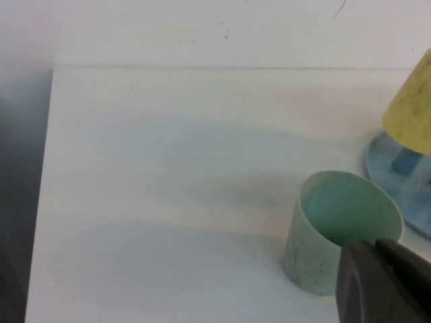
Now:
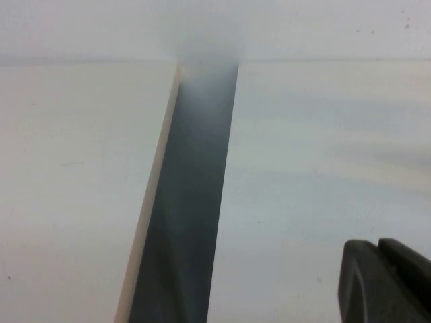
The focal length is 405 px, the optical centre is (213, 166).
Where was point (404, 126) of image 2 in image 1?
[220, 152]
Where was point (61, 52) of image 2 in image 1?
out of view
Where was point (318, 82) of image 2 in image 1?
[141, 96]
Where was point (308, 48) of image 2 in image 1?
[130, 54]
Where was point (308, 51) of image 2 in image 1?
[130, 57]
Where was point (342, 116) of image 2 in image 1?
[163, 142]
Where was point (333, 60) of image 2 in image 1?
[157, 67]
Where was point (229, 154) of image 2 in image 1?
[40, 200]
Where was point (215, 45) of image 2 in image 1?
[22, 47]
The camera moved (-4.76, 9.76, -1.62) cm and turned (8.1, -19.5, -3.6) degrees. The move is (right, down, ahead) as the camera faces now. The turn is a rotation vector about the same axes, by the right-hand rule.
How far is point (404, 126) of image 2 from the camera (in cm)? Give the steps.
Same point in image 1: (220, 152)
Lens distortion: small
Without the rotation = (220, 152) rotated by (-8.1, 19.5, 3.6) degrees = (364, 216)
Disparity in y = 216 - 126 = 90 px
Pixels from centre = 216 - 166 = 50 px
Depth = (focal length * move down - pixels from centre * move ahead) / disparity = (405 * 9.76 - 50 * (-1.62)) / 90 = (3952.8 - (-81)) / 90 = 4033.8 / 90 = 44.8 cm
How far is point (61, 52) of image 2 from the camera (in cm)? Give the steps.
Same point in image 1: out of view, so can't triangulate
Estimated depth: about 63.9 cm
